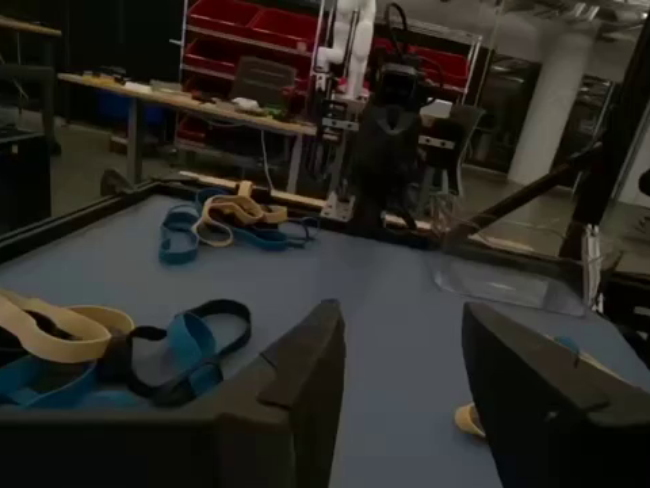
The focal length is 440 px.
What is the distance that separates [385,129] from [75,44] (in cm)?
417.7

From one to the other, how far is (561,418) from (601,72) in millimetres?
5600

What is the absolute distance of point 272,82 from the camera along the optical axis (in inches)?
124.97

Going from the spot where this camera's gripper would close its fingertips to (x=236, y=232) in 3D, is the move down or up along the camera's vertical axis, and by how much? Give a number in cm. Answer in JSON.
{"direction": "up", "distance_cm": 3.6}

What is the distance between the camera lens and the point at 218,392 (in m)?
0.064

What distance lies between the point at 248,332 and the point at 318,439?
0.348 m

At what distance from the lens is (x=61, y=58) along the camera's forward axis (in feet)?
12.563

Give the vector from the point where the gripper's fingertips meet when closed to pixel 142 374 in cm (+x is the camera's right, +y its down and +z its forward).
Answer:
(-16.0, 8.0, 24.1)

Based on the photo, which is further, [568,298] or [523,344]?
[568,298]

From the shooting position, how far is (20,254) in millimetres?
498

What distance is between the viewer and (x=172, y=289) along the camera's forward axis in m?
0.481

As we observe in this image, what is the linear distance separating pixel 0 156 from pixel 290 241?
1.958 metres

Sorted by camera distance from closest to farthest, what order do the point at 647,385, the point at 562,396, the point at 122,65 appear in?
1. the point at 562,396
2. the point at 647,385
3. the point at 122,65

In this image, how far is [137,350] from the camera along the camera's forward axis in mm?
377

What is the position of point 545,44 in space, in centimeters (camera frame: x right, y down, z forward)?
(234.8, -213.7, 446.5)

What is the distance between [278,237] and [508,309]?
0.342 meters

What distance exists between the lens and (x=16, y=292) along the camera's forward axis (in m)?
0.430

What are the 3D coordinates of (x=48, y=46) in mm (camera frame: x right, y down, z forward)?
(-2128, -1523, 3593)

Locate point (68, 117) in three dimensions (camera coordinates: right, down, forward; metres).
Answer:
(-2.275, -1.130, 4.129)

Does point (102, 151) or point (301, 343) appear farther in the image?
point (102, 151)

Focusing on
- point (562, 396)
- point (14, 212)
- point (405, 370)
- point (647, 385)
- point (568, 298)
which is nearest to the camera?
point (562, 396)

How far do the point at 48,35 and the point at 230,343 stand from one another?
414.6 cm

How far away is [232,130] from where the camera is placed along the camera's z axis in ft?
11.190

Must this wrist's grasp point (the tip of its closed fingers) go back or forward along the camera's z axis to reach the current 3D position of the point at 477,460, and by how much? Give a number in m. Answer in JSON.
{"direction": "forward", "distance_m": 0.205}

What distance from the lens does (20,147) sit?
2.138 meters

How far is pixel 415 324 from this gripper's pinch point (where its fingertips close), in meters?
0.402

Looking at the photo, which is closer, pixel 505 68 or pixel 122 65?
pixel 122 65
